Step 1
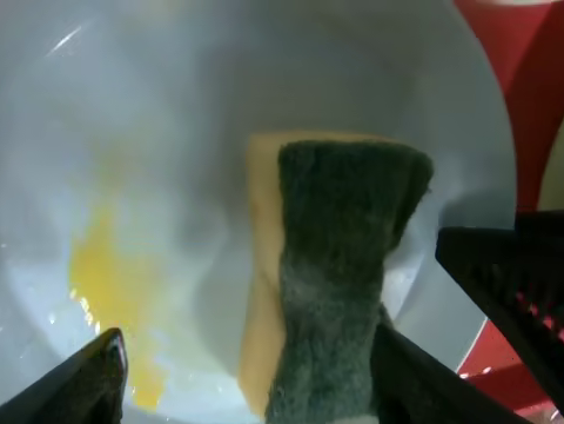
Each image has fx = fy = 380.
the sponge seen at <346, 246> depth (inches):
4
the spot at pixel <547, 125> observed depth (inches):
6
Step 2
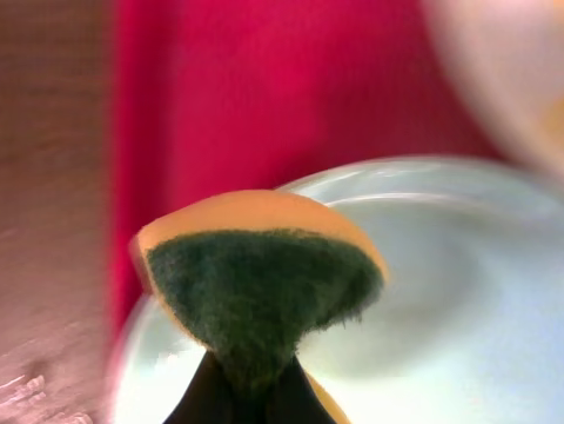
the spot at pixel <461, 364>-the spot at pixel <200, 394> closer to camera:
spot at pixel <200, 394>
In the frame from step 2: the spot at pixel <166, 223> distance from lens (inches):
5
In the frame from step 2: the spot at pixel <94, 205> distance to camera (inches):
6
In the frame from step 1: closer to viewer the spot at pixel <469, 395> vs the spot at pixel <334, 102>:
spot at pixel <469, 395>
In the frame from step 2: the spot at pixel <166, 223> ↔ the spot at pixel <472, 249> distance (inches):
4
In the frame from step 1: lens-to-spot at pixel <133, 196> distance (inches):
5
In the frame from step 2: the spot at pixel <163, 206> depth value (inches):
5
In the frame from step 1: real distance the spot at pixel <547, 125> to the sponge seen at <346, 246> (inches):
5
